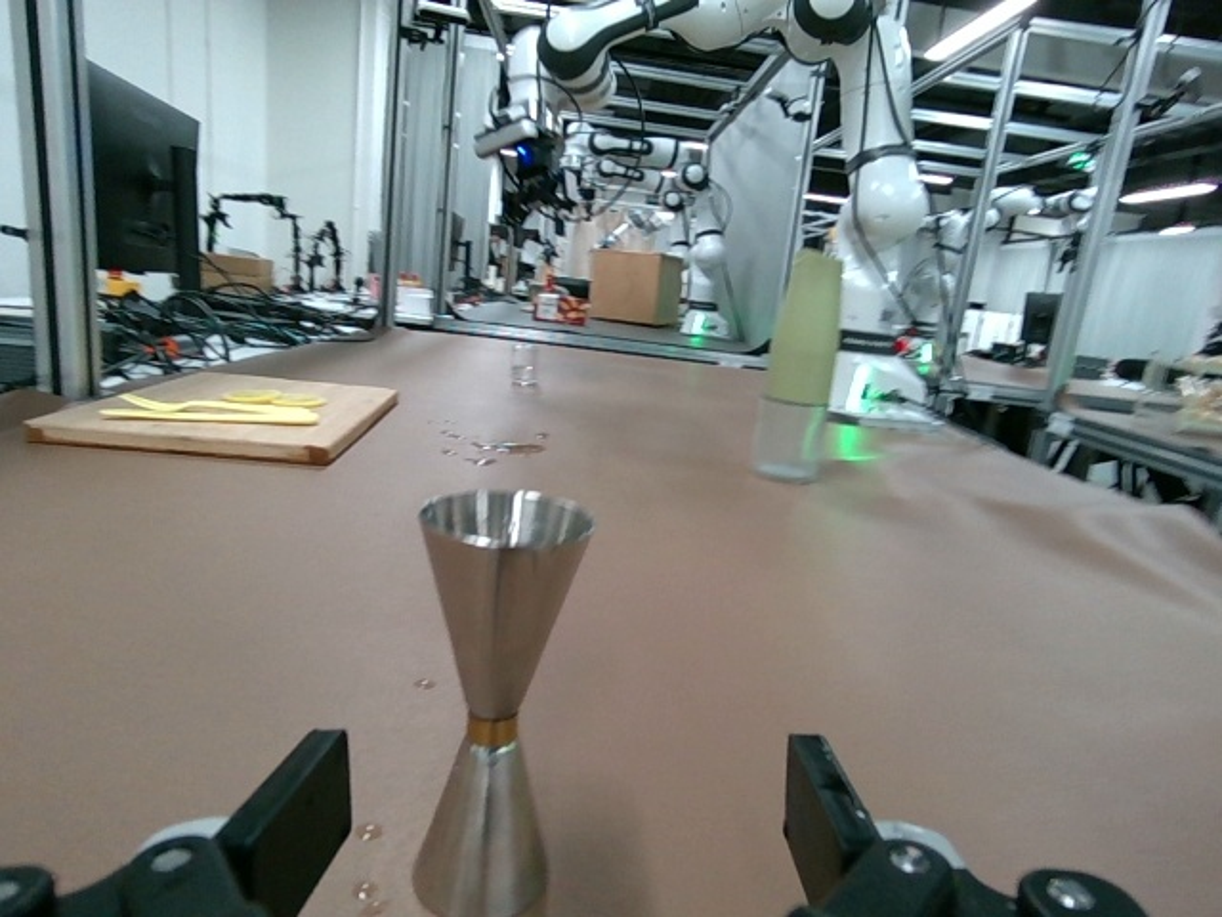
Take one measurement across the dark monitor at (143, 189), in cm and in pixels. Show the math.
Actual span ≈ 31.5 cm
Edge pixels: (142, 89), (145, 271)
Span in the image = √((145 - 142)² + (271 - 89)²) = 182 px
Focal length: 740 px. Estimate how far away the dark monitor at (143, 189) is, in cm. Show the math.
Depth = focal length × actual span / span in the image = 740 × 31.5 / 182 = 128.1 cm
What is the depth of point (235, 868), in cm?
11.1
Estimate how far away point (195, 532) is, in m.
0.461
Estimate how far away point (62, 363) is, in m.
0.713
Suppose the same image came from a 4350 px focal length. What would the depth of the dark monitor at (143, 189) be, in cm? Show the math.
Depth = focal length × actual span / span in the image = 4350 × 31.5 / 182 = 752.9 cm
